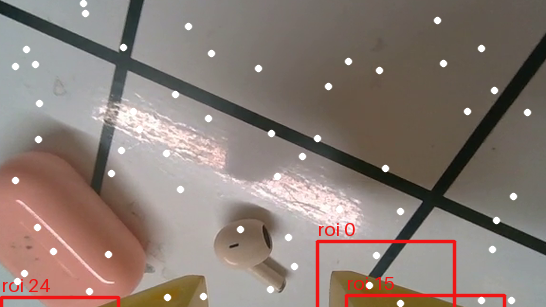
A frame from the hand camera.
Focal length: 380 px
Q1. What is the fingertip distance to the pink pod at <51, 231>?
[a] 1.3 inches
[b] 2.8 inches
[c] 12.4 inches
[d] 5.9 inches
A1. b

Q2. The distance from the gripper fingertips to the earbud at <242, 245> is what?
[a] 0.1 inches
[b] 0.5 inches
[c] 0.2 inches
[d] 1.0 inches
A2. d

